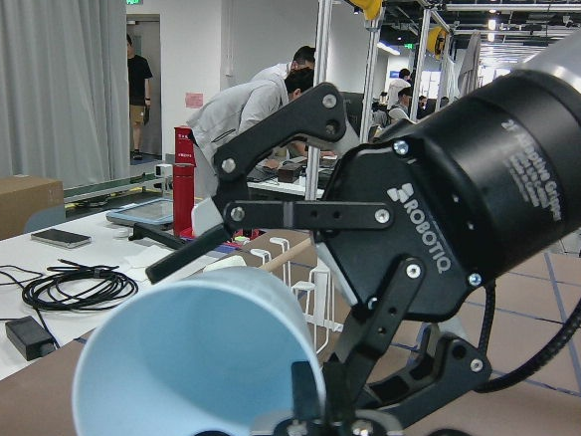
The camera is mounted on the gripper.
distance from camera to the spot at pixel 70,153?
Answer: 396.1 cm.
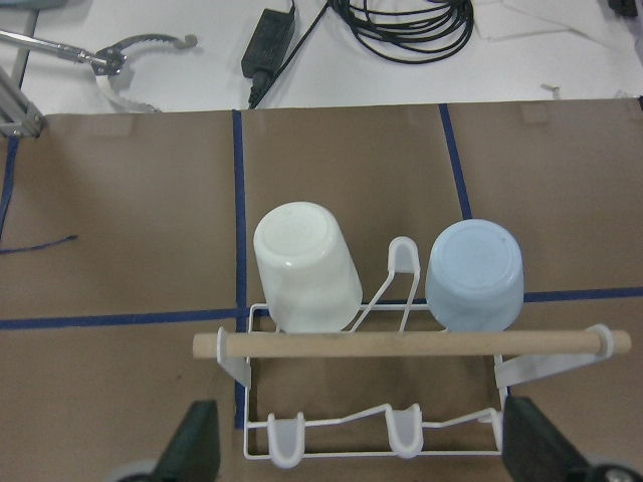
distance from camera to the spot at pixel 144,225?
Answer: 47.1 cm.
